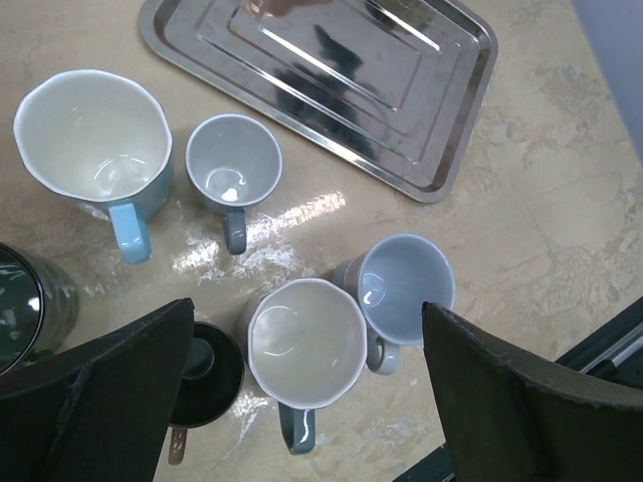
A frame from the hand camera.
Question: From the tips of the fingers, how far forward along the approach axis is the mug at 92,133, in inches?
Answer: ~6.0 in

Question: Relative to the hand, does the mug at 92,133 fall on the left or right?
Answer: left

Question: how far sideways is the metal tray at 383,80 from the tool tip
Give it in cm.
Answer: right 7.2 cm

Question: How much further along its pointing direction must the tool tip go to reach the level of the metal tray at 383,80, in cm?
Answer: ~34.1 cm

